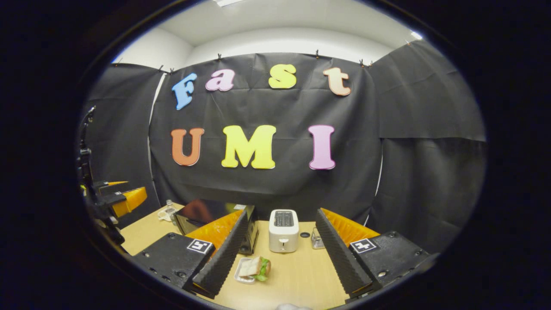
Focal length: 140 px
Find the distance between point x=366, y=155 and the camera. Use millimeters. Roughly is fine.
Point x=366, y=155 sits about 804 mm away.
Find the distance between point x=182, y=139 and the camera. Use millimeters. Roughly is fine.
Point x=182, y=139 sits about 869 mm away.
Find the distance between point x=264, y=141 and the camera. Use millimeters. Roughly is fine.
Point x=264, y=141 sits about 863 mm away.
Find the distance between point x=236, y=189 and the camera. Use millimeters. Roughly is fine.
Point x=236, y=189 sits about 873 mm away.
Find the distance between point x=238, y=168 and the camera. Use millimeters. Roughly is fine.
Point x=238, y=168 sits about 871 mm away.
Find the distance between point x=241, y=81 and the camera. Use millimeters. Roughly is fine.
Point x=241, y=81 sits about 843 mm away.
distance camera point x=197, y=134
Use millimeters. Roughly is fine.
About 856 mm from the camera.
